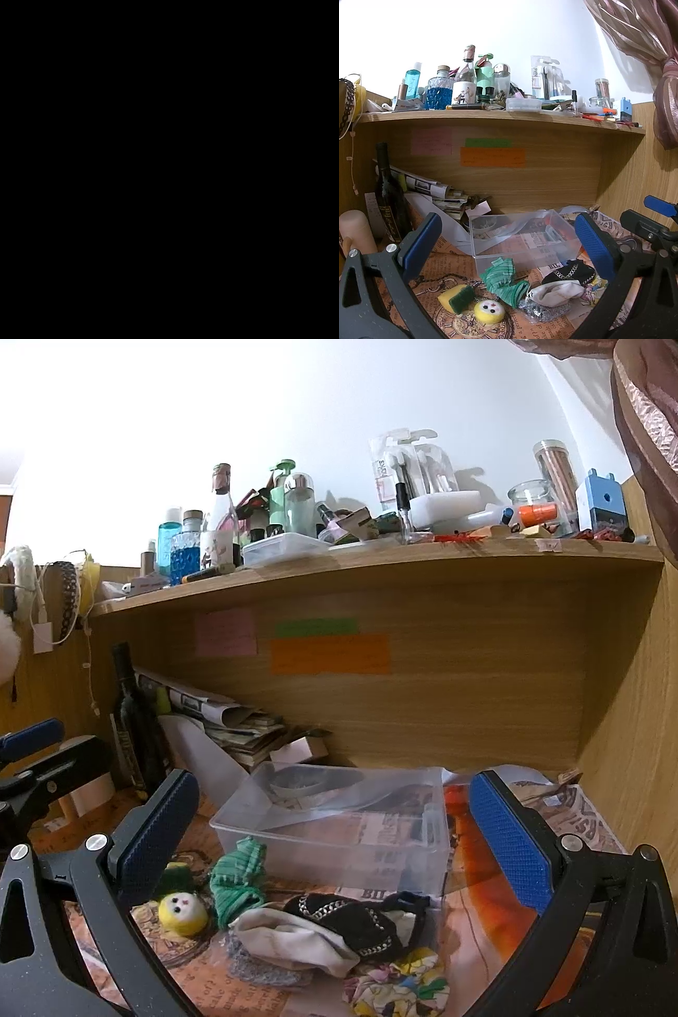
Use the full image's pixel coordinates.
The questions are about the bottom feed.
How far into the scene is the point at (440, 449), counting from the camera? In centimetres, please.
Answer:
~36.6 cm
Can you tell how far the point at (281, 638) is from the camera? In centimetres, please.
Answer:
~54.6 cm
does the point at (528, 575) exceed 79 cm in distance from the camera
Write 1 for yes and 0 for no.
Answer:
0
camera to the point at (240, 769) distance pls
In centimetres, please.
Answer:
~46.8 cm
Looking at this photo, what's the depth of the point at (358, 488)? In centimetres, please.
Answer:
~46.4 cm
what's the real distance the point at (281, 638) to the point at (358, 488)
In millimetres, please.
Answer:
~290 mm
